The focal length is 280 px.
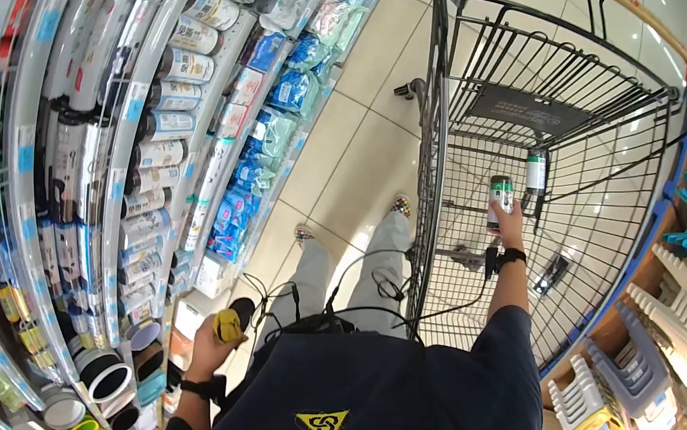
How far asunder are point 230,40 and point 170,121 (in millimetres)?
258

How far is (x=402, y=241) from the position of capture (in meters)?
1.22

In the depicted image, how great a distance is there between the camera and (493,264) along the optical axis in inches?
22.21

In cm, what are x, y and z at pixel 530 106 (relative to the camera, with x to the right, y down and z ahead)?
(38.7, -21.9, 44.8)

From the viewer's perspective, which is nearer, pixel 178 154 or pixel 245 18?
pixel 245 18

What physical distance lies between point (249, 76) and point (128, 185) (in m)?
0.49

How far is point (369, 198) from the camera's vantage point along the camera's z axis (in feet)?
4.01

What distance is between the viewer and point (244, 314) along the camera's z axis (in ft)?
1.96

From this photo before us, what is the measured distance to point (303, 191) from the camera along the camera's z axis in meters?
1.41

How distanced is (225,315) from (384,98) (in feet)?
3.38

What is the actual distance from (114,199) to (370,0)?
3.774 ft

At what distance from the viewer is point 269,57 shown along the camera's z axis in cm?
77.3

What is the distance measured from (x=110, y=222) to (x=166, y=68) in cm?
39.5

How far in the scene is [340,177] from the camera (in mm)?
1278

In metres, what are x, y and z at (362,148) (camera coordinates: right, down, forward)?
(0.084, -0.293, 1.204)

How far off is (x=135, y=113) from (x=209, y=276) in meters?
0.96

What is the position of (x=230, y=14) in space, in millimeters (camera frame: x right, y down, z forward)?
(-271, -498, 518)

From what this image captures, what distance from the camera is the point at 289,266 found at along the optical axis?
4.607 feet

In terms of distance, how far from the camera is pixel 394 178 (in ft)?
3.92
